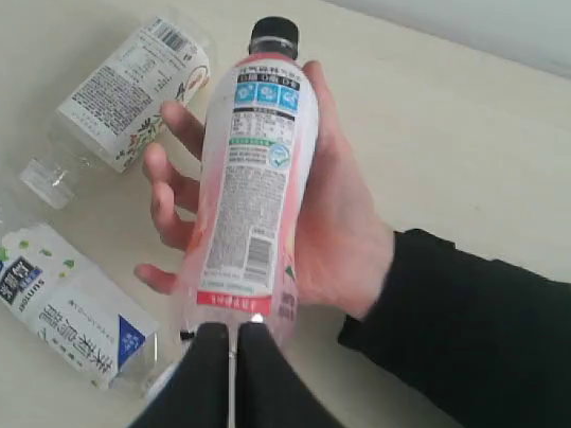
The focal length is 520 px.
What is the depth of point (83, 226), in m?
0.43
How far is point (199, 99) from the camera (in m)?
0.46
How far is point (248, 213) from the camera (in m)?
0.25
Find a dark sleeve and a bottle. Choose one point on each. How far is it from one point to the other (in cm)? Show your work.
Dark sleeve: at (470, 328), depth ≈ 29.8 cm
Bottle: at (237, 272), depth ≈ 23.9 cm
Difference in the image plane ≈ 13.8 cm
Depth difference = 29.8 − 23.9 = 5.9 cm
Straight-line distance = √(difference in the image plane² + depth difference²) = √(13.8² + 5.9²) = 15.0 cm
